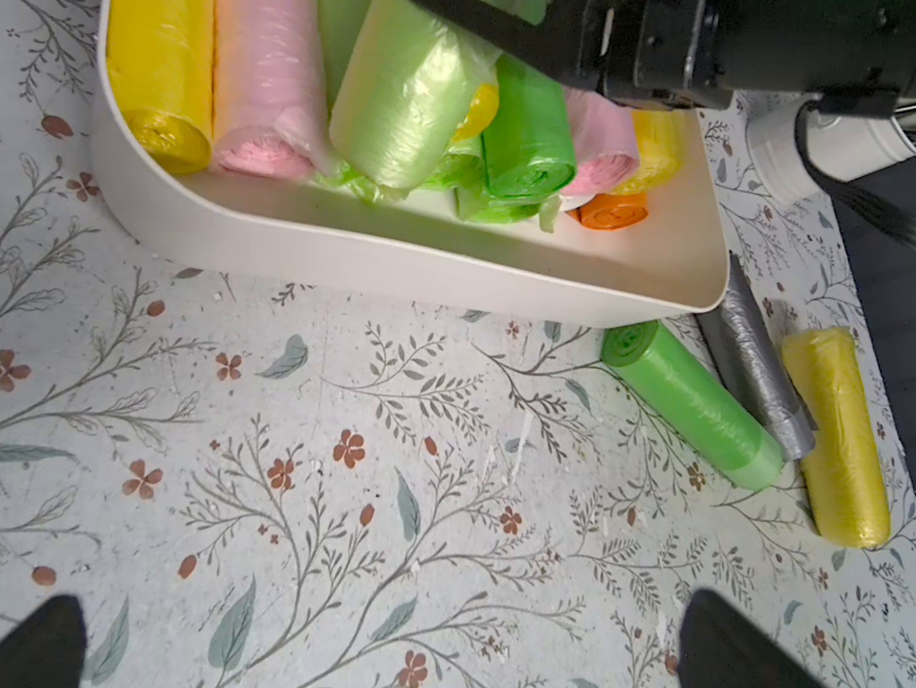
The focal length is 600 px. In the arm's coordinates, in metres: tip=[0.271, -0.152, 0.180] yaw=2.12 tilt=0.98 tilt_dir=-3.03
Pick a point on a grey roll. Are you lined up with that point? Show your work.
Grey roll: at (754, 369)
Going straight down, the gripper lands at: (142, 578)
Gap right in the picture ≈ 0.402 m
Gap up in the picture ≈ 0.119 m
Picture right, in the arm's axes = (cos(yaw), sin(yaw)) = (cos(2.12), sin(2.12)) = (-0.522, 0.853)
Picture up, in the arm's axes = (-sin(yaw), cos(yaw)) = (-0.853, -0.522)
Move = gap right × picture right + gap up × picture up = 0.402 × (-0.522, 0.853) + 0.119 × (-0.853, -0.522) = (-0.311, 0.281) m
New position = tip + move = (0.271, -0.152) + (-0.311, 0.281) = (-0.040, 0.129) m
Length of the move = √((-0.311)² + 0.281²) = 0.419 m
Lined up (within 0.02 m)? 0.419 ≥ 0.02, so no
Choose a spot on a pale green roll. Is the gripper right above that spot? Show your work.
Pale green roll: at (411, 101)
Going straight down, the gripper lands at: (142, 578)
Gap right in the picture ≈ 0.054 m
Gap up in the picture ≈ 0.156 m
Picture right, in the arm's axes = (cos(yaw), sin(yaw)) = (cos(2.12), sin(2.12)) = (-0.522, 0.853)
Picture up, in the arm's axes = (-sin(yaw), cos(yaw)) = (-0.853, -0.522)
Move = gap right × picture right + gap up × picture up = 0.054 × (-0.522, 0.853) + 0.156 × (-0.853, -0.522) = (-0.161, -0.035) m
New position = tip + move = (0.271, -0.152) + (-0.161, -0.035) = (0.110, -0.187) m
Length of the move = √((-0.161)² + (-0.035)²) = 0.165 m
Lined up (within 0.02 m)? 0.165 ≥ 0.02, so no
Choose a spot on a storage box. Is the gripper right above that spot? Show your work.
Storage box: at (384, 253)
Going straight down, the gripper lands at: (142, 578)
Gap right in the picture ≈ 0.062 m
Gap up in the picture ≈ 0.110 m
Picture right, in the arm's axes = (cos(yaw), sin(yaw)) = (cos(2.12), sin(2.12)) = (-0.522, 0.853)
Picture up, in the arm's axes = (-sin(yaw), cos(yaw)) = (-0.853, -0.522)
Move = gap right × picture right + gap up × picture up = 0.062 × (-0.522, 0.853) + 0.110 × (-0.853, -0.522) = (-0.126, -0.005) m
New position = tip + move = (0.271, -0.152) + (-0.126, -0.005) = (0.145, -0.157) m
Length of the move = √((-0.126)² + (-0.005)²) = 0.126 m
Lined up (within 0.02 m)? 0.126 ≥ 0.02, so no
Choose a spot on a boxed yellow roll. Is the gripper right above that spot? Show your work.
Boxed yellow roll: at (160, 6)
Going straight down, the gripper lands at: (142, 578)
Gap right in the picture ≈ -0.032 m (measured in the arm's xy plane; from this camera angle, the point appears right of the landing spot)
Gap up in the picture ≈ 0.195 m
Picture right, in the arm's axes = (cos(yaw), sin(yaw)) = (cos(2.12), sin(2.12)) = (-0.522, 0.853)
Picture up, in the arm's axes = (-sin(yaw), cos(yaw)) = (-0.853, -0.522)
Move = gap right × picture right + gap up × picture up = -0.032 × (-0.522, 0.853) + 0.195 × (-0.853, -0.522) = (-0.150, -0.129) m
New position = tip + move = (0.271, -0.152) + (-0.150, -0.129) = (0.121, -0.281) m
Length of the move = √((-0.150)² + (-0.129)²) = 0.198 m
Lined up (within 0.02 m)? 0.198 ≥ 0.02, so no
